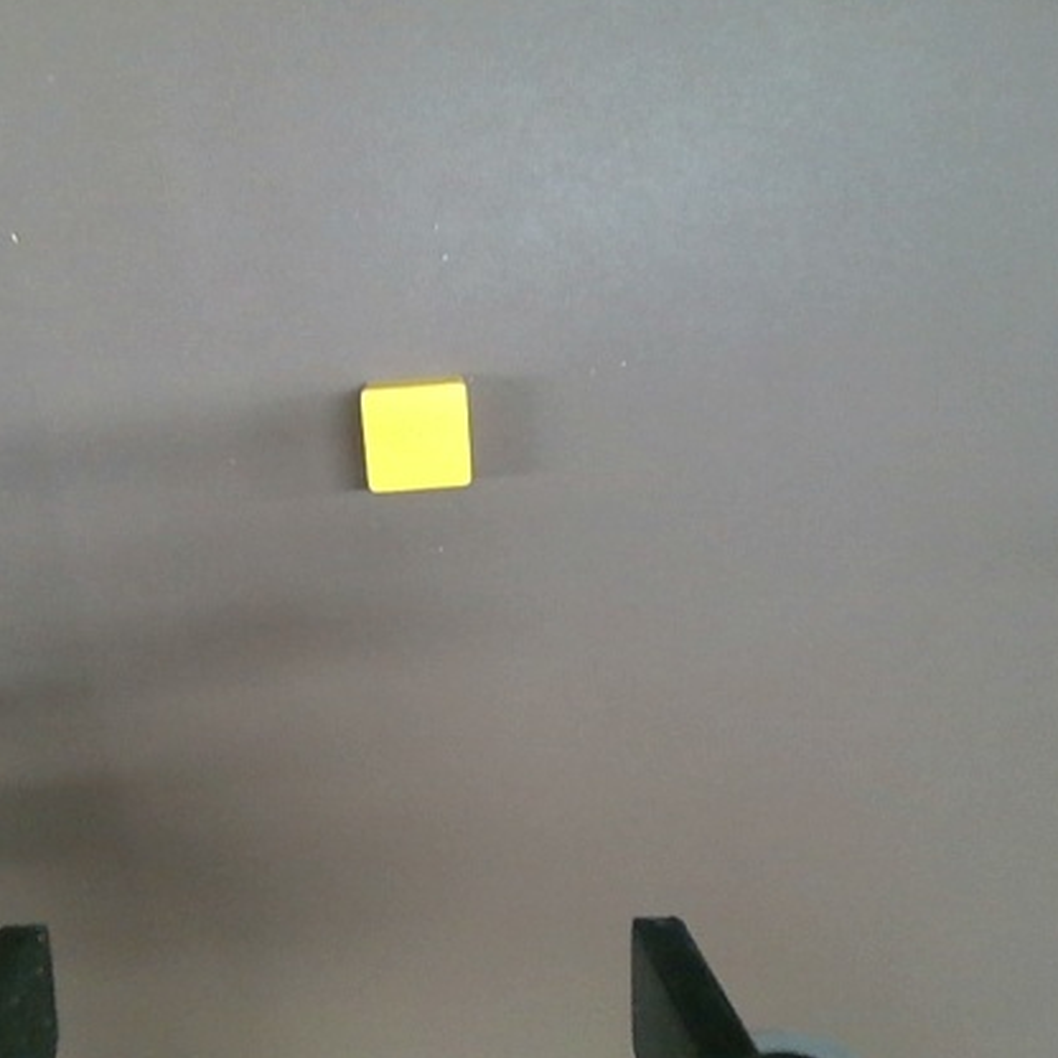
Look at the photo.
[request] What would you say the width of the small bright yellow cube at (415, 420) is?
1) 4 inches
2) 2 inches
[reply] 2)
[request] How far into the scene is the small bright yellow cube at (415, 420), counting from the camera?
1) 13 inches
2) 19 inches
3) 27 inches
[reply] 2)
